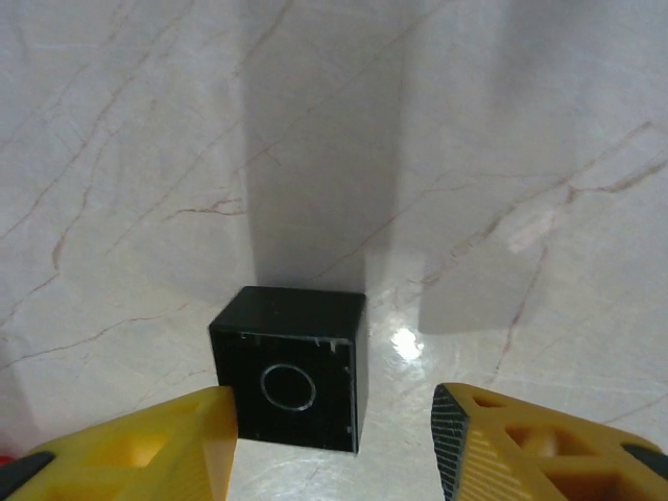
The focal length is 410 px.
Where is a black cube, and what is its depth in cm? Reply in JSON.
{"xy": [288, 347], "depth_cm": 8.3}
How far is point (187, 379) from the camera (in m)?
0.12
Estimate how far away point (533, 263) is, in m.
0.10
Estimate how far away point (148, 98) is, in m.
0.09
